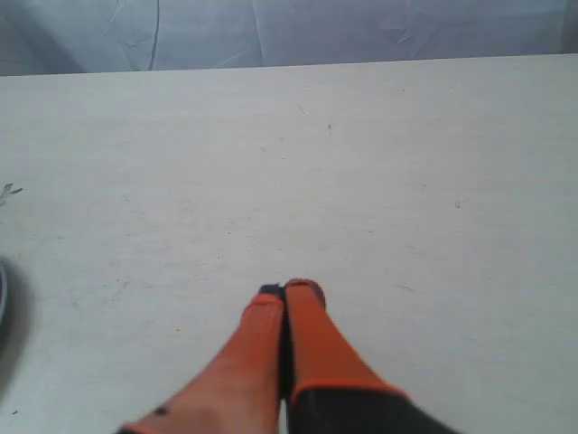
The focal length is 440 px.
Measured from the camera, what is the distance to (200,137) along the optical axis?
531 millimetres

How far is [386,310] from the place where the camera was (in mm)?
314

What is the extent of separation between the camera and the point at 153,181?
470 millimetres

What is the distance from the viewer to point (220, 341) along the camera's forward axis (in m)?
0.309

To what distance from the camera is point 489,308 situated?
306mm

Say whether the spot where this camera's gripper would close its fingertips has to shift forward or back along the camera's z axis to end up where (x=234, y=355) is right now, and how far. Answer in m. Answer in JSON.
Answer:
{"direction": "back", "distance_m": 0.039}

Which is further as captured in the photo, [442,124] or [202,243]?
[442,124]

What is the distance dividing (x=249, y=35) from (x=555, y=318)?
0.648 m

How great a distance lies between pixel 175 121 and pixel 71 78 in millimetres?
275

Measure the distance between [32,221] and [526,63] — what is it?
0.610 meters

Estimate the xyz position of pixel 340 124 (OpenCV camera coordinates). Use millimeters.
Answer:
(62, -85, 518)

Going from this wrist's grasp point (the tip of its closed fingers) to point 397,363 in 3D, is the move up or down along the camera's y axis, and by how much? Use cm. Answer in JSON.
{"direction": "down", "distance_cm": 7.3}

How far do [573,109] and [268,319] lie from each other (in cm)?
51.4

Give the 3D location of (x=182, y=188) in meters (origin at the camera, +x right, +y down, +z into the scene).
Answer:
(-0.107, -0.009, 0.454)

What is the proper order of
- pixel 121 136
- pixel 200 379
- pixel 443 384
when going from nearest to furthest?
pixel 200 379
pixel 443 384
pixel 121 136

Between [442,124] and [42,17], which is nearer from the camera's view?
[442,124]

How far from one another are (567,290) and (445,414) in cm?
13.1

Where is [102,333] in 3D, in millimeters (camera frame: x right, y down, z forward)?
(-134, 98, 326)

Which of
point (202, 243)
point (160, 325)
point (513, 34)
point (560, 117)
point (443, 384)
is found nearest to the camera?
point (443, 384)

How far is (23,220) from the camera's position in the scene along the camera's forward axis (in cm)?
44.3

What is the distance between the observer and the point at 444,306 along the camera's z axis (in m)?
0.310

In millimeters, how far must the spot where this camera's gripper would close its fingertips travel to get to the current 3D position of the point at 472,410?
193

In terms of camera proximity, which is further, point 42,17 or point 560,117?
point 42,17

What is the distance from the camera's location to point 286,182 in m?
0.442

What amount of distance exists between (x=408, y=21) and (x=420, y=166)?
1.183ft

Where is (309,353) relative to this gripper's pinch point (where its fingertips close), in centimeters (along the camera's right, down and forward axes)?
(0.4, -0.3, -3.8)

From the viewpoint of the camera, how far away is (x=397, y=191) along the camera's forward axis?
0.413m
